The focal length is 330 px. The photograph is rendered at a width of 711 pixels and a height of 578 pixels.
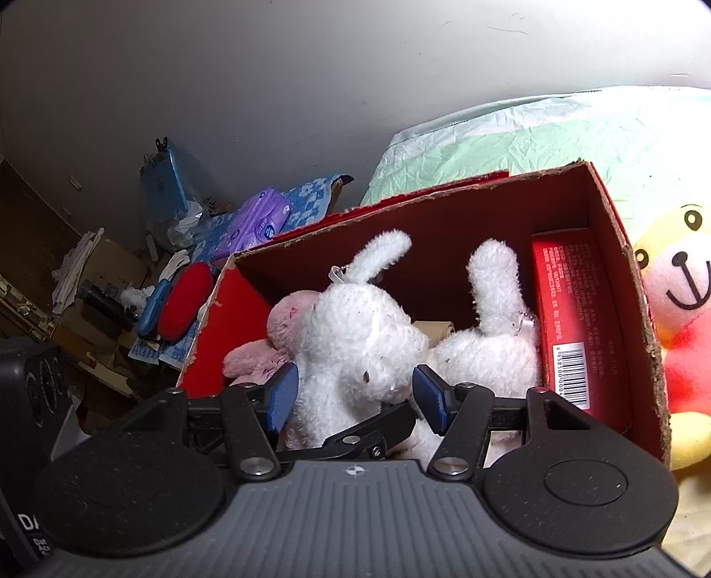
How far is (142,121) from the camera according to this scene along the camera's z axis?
0.685 metres

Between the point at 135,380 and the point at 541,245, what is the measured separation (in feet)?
4.493

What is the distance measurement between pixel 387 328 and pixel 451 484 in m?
0.112

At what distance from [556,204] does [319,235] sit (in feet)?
0.530

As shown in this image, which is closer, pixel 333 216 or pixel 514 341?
pixel 514 341

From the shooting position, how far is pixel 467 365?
0.151m

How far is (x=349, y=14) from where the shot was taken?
14.86 inches

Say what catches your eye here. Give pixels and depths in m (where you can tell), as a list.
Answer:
- white rabbit (355, 337): 0.159 m
- red packet (568, 311): 0.149 m
- green sheet (533, 138): 0.358 m
- box (609, 248): 0.130 m
- yellow tiger plush (680, 303)

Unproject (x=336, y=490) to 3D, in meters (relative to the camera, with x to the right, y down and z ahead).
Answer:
(-0.004, 0.035, 0.050)

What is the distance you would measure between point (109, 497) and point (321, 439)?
114 millimetres

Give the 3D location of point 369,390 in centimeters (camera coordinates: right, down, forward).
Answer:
(0.6, 4.5, 14.3)

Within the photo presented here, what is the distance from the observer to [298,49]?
455mm

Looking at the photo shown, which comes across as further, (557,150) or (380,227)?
(557,150)

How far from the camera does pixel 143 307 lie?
0.748 meters

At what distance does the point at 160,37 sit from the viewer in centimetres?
45.1

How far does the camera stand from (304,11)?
38.6 cm

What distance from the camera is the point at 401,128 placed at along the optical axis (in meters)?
0.542
